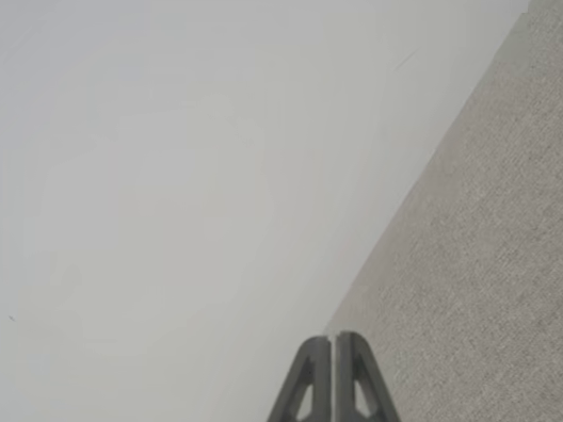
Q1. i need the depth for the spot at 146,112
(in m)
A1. Roughly 0.586m

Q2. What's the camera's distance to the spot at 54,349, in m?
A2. Roughly 0.718m

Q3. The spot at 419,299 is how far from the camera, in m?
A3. Roughly 0.316m

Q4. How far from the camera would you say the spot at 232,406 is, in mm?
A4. Roughly 790mm

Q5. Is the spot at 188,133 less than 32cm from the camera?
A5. No

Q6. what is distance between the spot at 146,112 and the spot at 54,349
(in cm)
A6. Roughly 35.7cm

